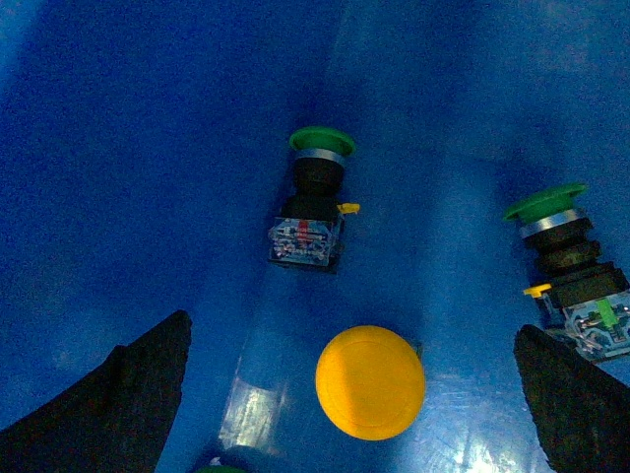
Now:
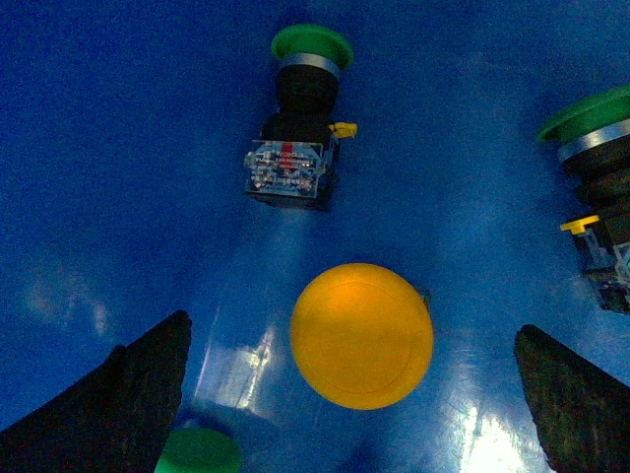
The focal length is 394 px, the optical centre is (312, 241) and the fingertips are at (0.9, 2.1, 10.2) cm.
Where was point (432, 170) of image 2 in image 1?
[421, 242]
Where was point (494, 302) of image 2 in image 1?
[475, 352]
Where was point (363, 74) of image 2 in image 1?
[363, 161]
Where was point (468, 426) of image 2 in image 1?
[457, 459]
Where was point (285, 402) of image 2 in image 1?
[299, 442]
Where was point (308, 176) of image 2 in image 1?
[321, 248]
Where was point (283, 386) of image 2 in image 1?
[297, 428]
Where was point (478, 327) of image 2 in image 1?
[463, 373]
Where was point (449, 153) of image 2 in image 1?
[434, 227]
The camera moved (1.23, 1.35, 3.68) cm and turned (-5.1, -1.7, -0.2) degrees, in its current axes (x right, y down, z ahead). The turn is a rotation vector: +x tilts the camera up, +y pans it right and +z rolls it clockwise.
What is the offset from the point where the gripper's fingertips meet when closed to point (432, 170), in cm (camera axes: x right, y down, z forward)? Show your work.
Same point in image 1: (421, 242)
Lens distortion: small
Without the rotation = (421, 242) rotated by (5.1, 1.7, 0.2) degrees = (434, 207)
Shift in y = 207 − 170 = 37 px
Pixels from centre = 207 − 241 = -34 px
Depth = (focal length × move down − pixels from centre × move ahead) ÷ shift = (394 × 1.35 − (-34) × 3.68) ÷ 37 = (531.9 − (-125.12)) ÷ 37 = 657.02 ÷ 37 = 17.8 cm
Right of the camera = (x − centre x) × depth ÷ focal length = (432 − 312) × 17.8 ÷ 394 = 5.4 cm
Down from the camera = (y − centre y) × depth ÷ focal length = (170 − 241) × 17.8 ÷ 394 = -3.2 cm
From the fingertips = (right, down, depth) − fingertips = (5.4, -3.2, 17.8) − (0.9, 2.1, 10.2) = (4.5, -5.3, 7.6) cm
Between the fingers? no
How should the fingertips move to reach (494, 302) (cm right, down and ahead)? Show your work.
Same point in image 1: (475, 352)
Lens distortion: small
Without the rotation = (475, 352) rotated by (5.1, 1.7, 0.2) degrees = (485, 317)
Shift in y = 317 − 302 = 15 px
Pixels from centre = 317 − 241 = 76 px
Depth = (focal length × move down − pixels from centre × move ahead) ÷ shift = (394 × 1.35 − 76 × 3.68) ÷ 15 = (531.9 − 279.68) ÷ 15 = 252.22 ÷ 15 = 16.8 cm
Right of the camera = (x − centre x) × depth ÷ focal length = (494 − 312) × 16.8 ÷ 394 = 7.8 cm
Down from the camera = (y − centre y) × depth ÷ focal length = (302 − 241) × 16.8 ÷ 394 = 2.6 cm
From the fingertips = (right, down, depth) − fingertips = (7.8, 2.6, 16.8) − (0.9, 2.1, 10.2) = (6.9, 0.5, 6.6) cm
Between the fingers? no
